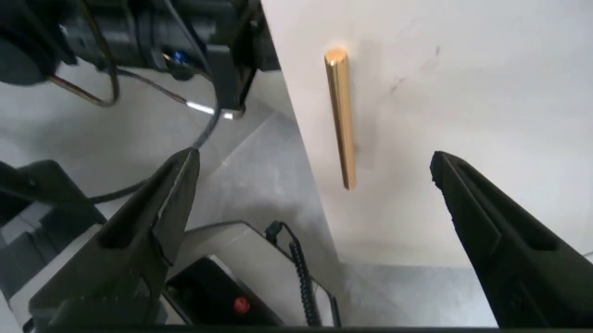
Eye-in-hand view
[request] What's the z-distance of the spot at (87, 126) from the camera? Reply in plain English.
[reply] Estimated at 63.0 centimeters.
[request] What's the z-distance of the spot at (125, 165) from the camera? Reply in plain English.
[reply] Estimated at 73.9 centimeters.
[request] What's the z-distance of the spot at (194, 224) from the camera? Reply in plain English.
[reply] Estimated at 89.8 centimeters.
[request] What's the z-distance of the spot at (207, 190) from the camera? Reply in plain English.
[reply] Estimated at 95.1 centimeters.
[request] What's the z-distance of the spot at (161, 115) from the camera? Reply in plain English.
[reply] Estimated at 73.9 centimeters.
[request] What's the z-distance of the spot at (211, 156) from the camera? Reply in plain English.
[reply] Estimated at 93.7 centimeters.
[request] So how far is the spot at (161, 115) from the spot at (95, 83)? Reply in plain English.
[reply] Best guess: 15.5 centimeters.
